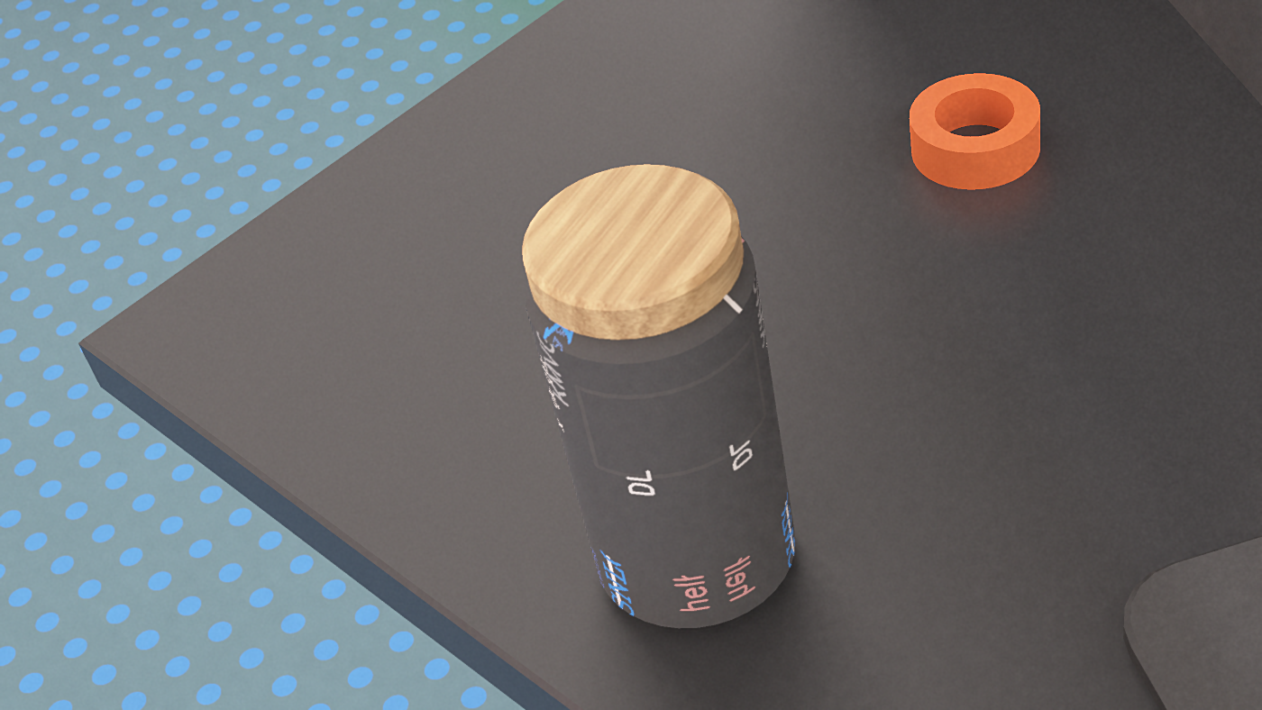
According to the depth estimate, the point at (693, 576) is 58cm from the camera.
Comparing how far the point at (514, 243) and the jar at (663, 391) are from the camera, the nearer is the jar at (663, 391).
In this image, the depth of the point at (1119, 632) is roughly 58cm.
